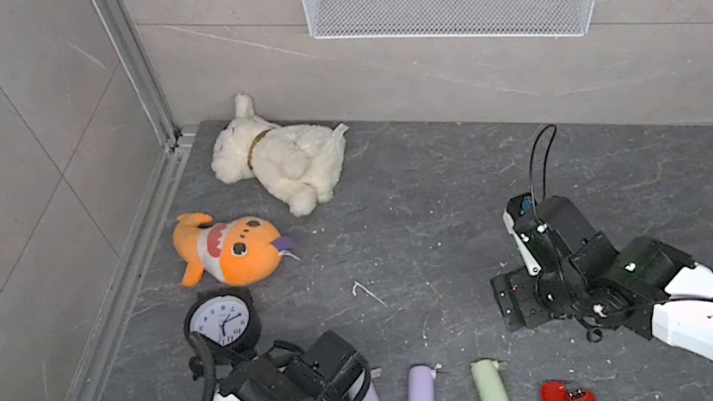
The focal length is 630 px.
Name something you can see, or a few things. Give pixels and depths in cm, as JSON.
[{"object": "white plush dog", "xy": [298, 166], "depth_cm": 103.5}, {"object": "orange plush toy", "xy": [244, 250], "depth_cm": 95.2}]
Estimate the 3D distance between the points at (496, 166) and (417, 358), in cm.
40.9
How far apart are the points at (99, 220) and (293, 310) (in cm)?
36.3
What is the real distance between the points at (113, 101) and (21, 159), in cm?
23.9
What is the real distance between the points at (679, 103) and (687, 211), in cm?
23.3
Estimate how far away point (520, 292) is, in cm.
72.2
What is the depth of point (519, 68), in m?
1.166
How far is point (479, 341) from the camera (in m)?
0.954
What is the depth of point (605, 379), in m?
0.911
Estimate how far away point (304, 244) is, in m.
1.073
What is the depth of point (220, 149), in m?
1.116
